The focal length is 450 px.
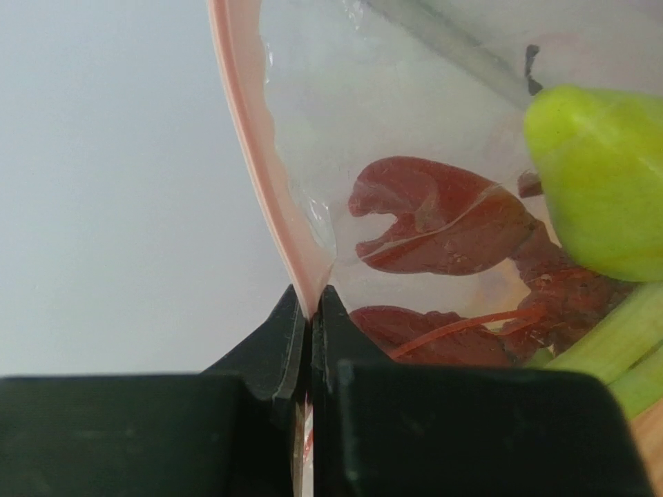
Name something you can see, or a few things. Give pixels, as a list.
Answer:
- red lobster (454, 223)
- pink zipper (261, 177)

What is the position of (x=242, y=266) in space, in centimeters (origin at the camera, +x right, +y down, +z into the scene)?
(-8.3, 1.6, 40.9)

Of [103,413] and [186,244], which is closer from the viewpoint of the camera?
[103,413]

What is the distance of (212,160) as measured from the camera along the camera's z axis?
37.9cm

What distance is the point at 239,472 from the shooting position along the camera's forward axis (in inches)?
1.61

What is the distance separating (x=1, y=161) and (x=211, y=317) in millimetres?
214

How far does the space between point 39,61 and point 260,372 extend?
366 mm

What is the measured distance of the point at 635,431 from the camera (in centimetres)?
38.4

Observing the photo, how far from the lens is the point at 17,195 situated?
0.34 m

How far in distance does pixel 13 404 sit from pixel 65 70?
1.257 feet

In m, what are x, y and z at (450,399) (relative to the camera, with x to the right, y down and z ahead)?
(0.009, 0.011, 0.034)

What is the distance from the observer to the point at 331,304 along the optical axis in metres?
0.13

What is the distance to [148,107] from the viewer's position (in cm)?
35.7

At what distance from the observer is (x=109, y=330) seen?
0.38 m

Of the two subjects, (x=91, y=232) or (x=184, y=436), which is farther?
(x=91, y=232)

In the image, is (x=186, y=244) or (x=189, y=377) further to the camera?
(x=186, y=244)

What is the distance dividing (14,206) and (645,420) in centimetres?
54.6

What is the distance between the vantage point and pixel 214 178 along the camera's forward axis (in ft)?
1.25
